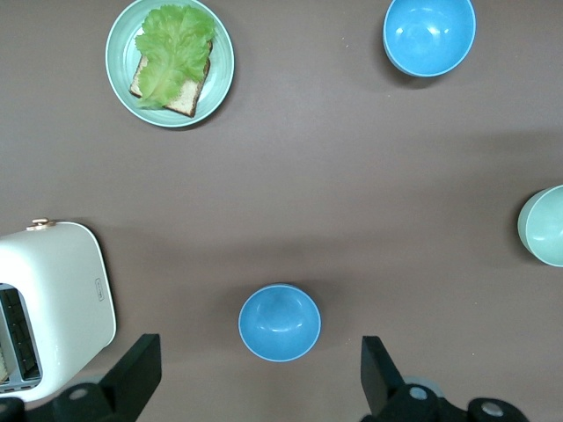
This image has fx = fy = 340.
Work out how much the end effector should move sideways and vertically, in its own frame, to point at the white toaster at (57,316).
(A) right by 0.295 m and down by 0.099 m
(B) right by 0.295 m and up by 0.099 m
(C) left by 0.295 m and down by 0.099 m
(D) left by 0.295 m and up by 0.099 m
(C)

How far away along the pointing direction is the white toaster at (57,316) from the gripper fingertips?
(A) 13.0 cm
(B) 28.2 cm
(B)

